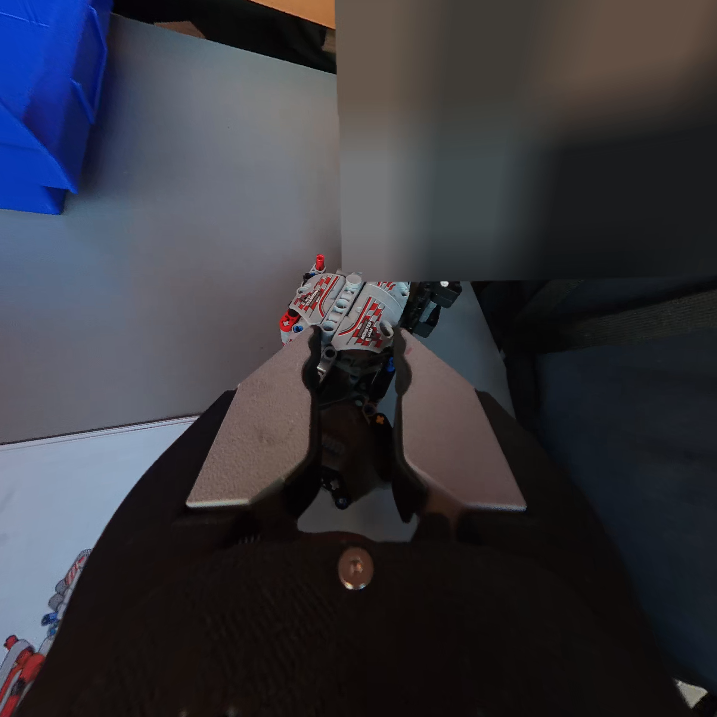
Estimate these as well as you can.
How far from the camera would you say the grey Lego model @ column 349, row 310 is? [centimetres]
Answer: 14.5 centimetres.
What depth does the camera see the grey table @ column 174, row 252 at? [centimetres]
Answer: 20.6 centimetres.
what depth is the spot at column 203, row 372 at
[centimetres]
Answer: 18.4 centimetres.
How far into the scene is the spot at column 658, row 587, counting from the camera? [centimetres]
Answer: 16.9 centimetres.
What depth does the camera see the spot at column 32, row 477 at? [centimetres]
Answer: 14.2 centimetres.
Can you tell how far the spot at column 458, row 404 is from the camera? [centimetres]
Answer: 8.9 centimetres.
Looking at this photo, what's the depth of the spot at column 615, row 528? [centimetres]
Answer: 18.7 centimetres.
